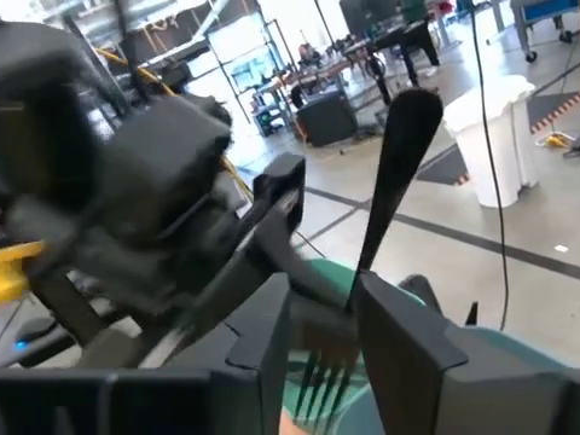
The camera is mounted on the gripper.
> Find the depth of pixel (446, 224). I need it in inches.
roughly 90.5 inches
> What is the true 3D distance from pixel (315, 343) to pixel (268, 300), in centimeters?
roughly 10.9 centimeters
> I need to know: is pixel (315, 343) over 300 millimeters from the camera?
no
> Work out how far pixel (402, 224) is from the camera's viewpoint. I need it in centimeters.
roughly 252.2 centimeters
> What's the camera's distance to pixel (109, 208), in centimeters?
roughly 17.7 centimeters
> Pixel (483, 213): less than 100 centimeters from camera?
no
